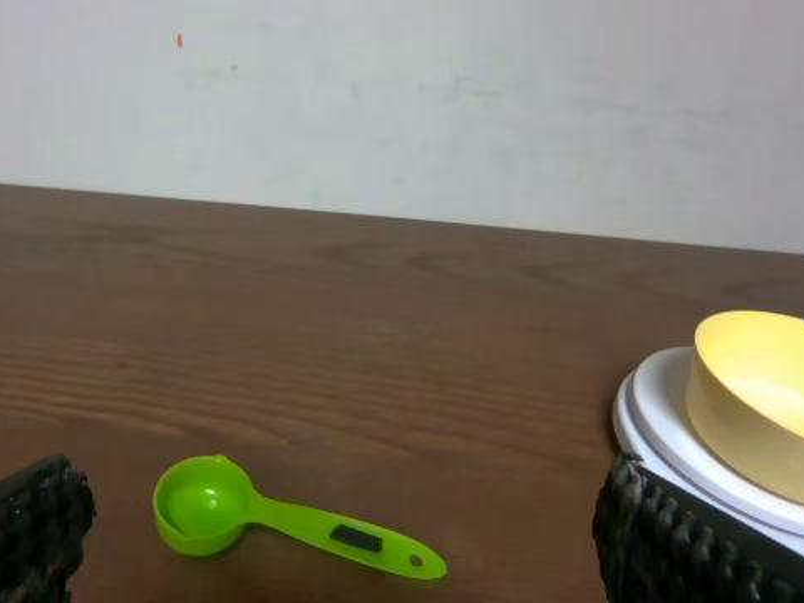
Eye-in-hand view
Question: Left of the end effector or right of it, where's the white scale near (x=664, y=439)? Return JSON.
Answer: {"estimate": "right"}

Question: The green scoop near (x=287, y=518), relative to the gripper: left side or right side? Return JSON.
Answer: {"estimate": "left"}

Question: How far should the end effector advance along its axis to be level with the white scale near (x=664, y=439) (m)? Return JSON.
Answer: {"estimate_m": 0.160}

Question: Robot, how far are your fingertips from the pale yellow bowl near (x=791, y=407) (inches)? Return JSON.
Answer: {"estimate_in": 13.3}

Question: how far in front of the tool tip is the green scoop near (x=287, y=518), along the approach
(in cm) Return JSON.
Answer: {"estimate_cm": 11.7}

